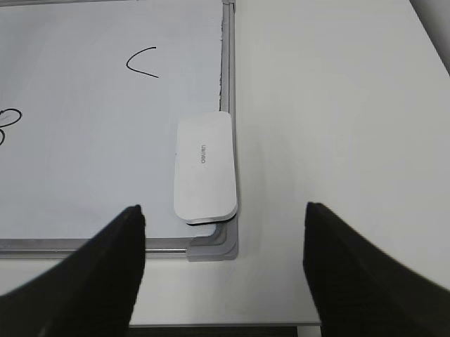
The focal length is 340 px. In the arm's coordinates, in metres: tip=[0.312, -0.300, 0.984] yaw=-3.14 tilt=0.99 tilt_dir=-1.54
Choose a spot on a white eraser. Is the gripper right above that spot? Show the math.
White eraser: pixel (205, 198)
Going straight down, the gripper lands at: (228, 315)
Error right in the image ~ -0.019 m
Error up in the image ~ 0.094 m
Image right, in the arm's axes = (cos(yaw), sin(yaw)) = (cos(-3.14), sin(-3.14)) = (-1.000, -0.002)
Image up, in the arm's axes = (-sin(yaw), cos(yaw)) = (0.002, -1.000)
Move = error right * image right + error up * image up = -0.019 * (-1.000, -0.002) + 0.094 * (0.002, -1.000) = (0.019, -0.094) m
Goal = tip + move = (0.312, -0.300) + (0.019, -0.094) = (0.331, -0.394) m
Length of the move = sqrt(0.019**2 + (-0.094)**2) = 0.096 m
Lined up (within 0.02 m)? 0.096 >= 0.02, so no
